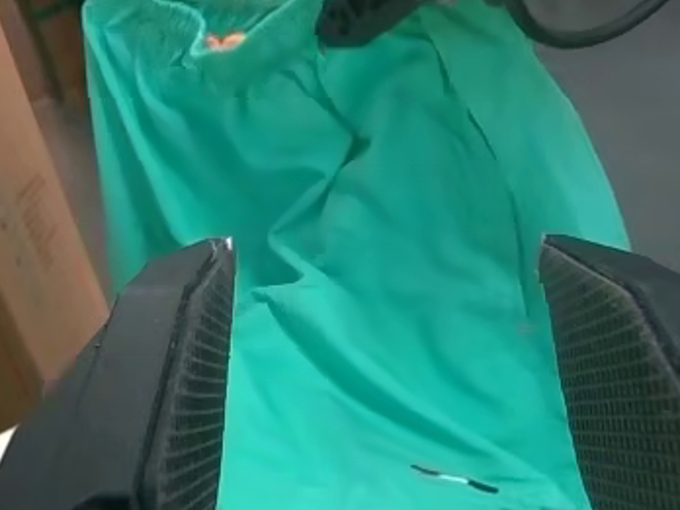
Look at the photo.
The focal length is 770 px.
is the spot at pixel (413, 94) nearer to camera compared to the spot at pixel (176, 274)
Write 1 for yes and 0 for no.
0

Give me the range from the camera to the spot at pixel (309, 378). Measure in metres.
~0.344 metres

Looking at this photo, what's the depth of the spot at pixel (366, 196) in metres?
~0.349 metres

